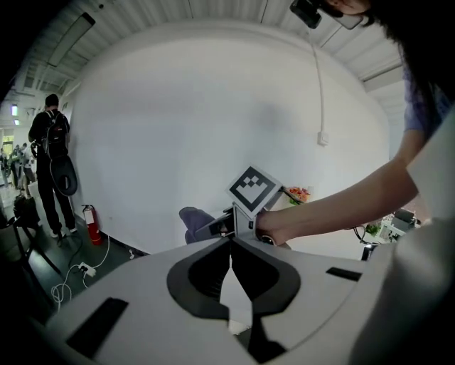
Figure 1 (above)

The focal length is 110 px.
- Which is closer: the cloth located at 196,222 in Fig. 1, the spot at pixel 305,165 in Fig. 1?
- the cloth located at 196,222 in Fig. 1
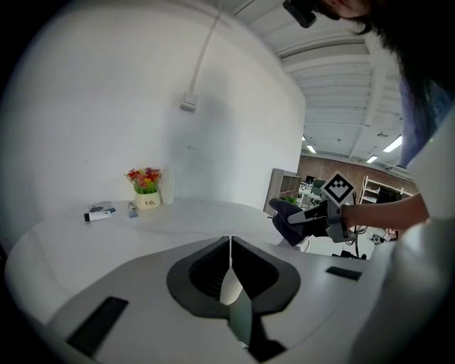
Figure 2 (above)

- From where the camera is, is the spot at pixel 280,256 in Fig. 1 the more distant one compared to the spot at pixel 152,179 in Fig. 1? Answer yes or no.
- no
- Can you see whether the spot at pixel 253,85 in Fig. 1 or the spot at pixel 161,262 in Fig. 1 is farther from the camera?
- the spot at pixel 253,85 in Fig. 1
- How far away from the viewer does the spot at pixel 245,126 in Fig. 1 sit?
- 0.617 meters
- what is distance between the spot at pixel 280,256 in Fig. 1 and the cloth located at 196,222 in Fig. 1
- 0.209 meters
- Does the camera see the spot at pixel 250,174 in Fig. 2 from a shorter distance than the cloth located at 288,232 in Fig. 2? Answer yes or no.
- no
